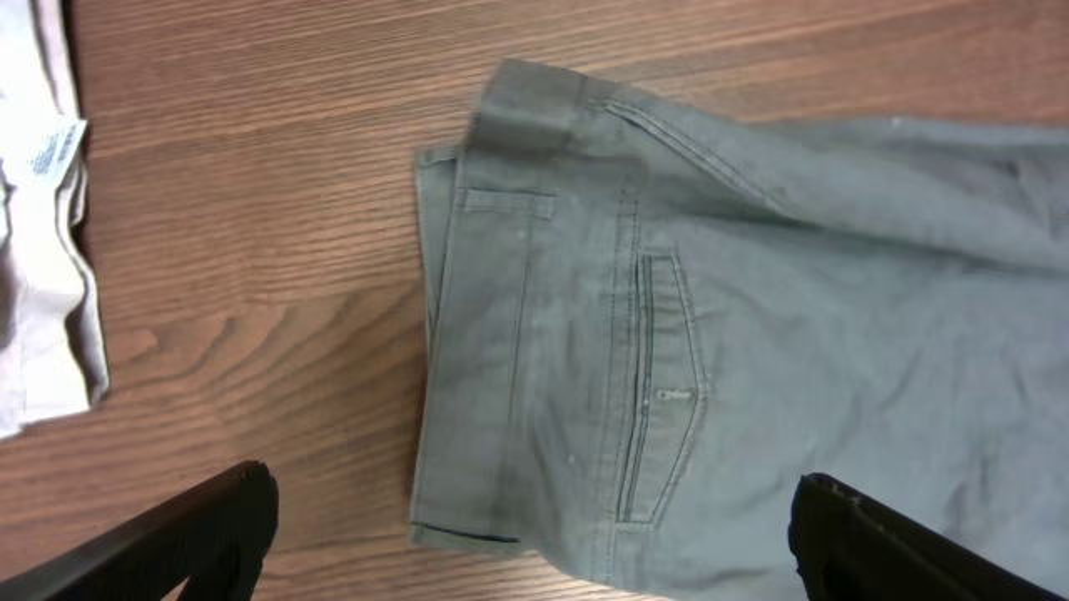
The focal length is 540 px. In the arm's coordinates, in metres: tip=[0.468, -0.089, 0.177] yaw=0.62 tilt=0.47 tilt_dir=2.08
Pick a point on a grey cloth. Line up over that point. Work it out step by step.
Grey cloth: pixel (747, 306)
Where the gripper would land: (514, 371)
Error right in the image: about 0.120 m
Error up in the image: about 0.034 m
Image right, in the arm's axes = (cos(yaw), sin(yaw)) = (cos(0.62), sin(0.62)) = (0.814, 0.581)
Image up, in the arm's axes = (-sin(yaw), cos(yaw)) = (-0.581, 0.814)
Move = error right * image right + error up * image up = 0.120 * (0.814, 0.581) + 0.034 * (-0.581, 0.814) = (0.078, 0.097) m
Goal = tip + move = (0.468, -0.089) + (0.078, 0.097) = (0.546, 0.008) m
Distance to move = sqrt(0.078^2 + 0.097^2) = 0.124 m
Already lined up (within 0.02 m)? 0.124 >= 0.02, so no
